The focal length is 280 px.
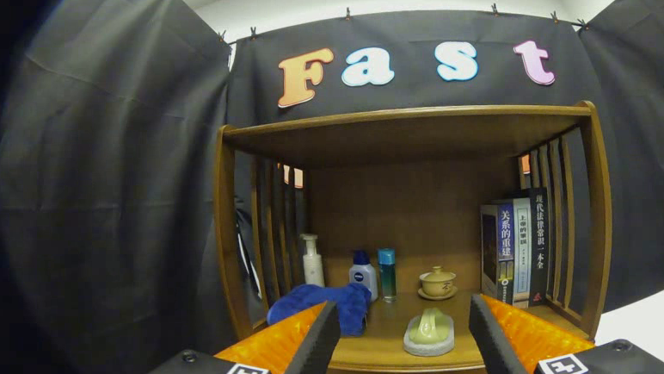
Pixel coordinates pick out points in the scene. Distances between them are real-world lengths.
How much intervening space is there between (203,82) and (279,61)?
434 mm

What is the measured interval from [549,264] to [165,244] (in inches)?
44.36

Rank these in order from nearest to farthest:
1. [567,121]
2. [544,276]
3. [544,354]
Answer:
[544,354]
[567,121]
[544,276]

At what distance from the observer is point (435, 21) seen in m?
1.177

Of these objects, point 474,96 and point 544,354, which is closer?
point 544,354

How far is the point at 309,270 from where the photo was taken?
641 mm

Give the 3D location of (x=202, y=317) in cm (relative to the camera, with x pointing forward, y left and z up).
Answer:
(94.6, 56.8, -58.5)

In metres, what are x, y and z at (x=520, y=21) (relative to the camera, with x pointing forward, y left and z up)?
(1.056, -0.978, 1.105)

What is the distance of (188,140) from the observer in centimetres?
107.9

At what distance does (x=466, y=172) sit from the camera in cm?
65.1

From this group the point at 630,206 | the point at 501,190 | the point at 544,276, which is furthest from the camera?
the point at 630,206

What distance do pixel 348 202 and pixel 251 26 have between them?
155.9 cm

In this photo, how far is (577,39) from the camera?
0.951m

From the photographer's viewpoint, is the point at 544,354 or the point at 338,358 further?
the point at 338,358

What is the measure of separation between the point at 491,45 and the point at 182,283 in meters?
1.841

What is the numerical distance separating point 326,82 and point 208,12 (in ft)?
4.533

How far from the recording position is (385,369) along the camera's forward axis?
12.39 inches

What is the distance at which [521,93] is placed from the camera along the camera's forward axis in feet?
3.363

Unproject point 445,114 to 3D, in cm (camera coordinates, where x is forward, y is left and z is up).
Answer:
(33.9, -14.5, 11.2)

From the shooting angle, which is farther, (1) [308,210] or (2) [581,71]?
(2) [581,71]

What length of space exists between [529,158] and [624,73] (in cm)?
127.8

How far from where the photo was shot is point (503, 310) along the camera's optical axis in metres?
0.104

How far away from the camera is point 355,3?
1344 millimetres
